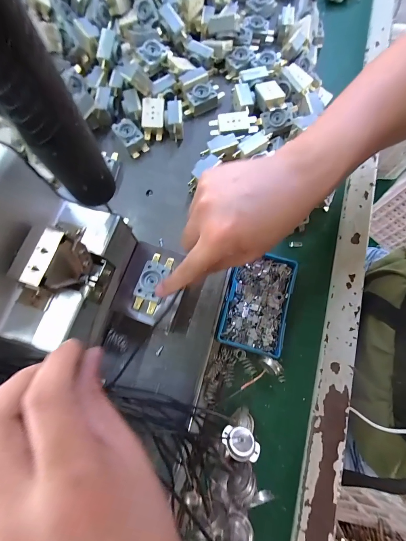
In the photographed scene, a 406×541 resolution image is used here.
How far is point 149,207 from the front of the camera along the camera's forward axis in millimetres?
326

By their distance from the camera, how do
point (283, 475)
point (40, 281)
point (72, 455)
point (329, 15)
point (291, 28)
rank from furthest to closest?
1. point (329, 15)
2. point (291, 28)
3. point (283, 475)
4. point (40, 281)
5. point (72, 455)

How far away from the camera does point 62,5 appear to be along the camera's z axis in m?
0.341

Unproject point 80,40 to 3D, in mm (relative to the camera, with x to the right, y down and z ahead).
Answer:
(-156, -293, 336)

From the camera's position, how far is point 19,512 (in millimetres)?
98

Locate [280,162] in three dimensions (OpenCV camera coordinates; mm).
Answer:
(59, -82, 200)

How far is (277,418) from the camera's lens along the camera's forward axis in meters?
0.289

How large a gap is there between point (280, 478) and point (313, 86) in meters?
0.490

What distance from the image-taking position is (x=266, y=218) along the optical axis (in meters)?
0.191

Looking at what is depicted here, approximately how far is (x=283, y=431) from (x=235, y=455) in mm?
75

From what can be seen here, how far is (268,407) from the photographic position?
11.51 inches

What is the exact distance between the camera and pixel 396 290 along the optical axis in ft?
1.102

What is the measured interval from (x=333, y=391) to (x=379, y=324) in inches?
4.01

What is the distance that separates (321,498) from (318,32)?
2.072 ft

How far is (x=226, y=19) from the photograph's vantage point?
34.0 centimetres

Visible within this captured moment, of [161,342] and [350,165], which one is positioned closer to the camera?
[350,165]

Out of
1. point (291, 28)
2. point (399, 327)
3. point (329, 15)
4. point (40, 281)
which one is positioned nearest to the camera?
point (40, 281)

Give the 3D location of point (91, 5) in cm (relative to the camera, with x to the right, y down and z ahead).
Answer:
(-15.0, -35.8, 35.5)

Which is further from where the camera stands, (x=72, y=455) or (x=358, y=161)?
(x=358, y=161)

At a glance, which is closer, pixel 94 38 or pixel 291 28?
pixel 94 38

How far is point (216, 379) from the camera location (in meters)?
0.289

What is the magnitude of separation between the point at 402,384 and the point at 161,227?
323mm

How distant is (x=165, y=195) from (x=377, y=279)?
1.018 feet
